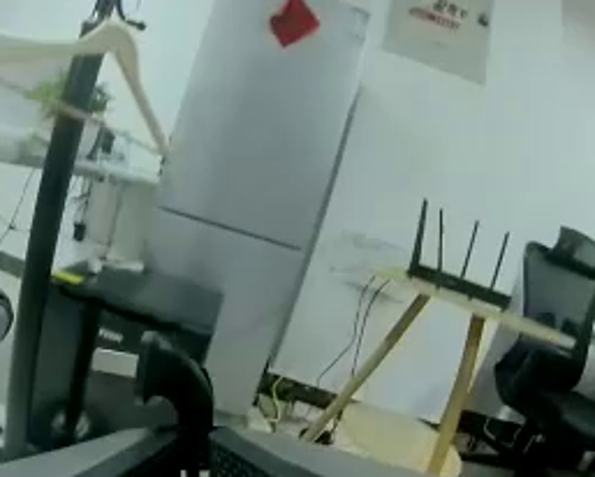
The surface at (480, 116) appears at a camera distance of 145.6 cm.
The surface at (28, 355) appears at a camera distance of 45.8 cm.
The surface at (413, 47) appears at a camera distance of 142.5 cm.
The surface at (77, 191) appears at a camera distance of 160.5 cm.
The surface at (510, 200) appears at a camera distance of 148.8 cm.
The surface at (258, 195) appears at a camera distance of 106.1 cm.
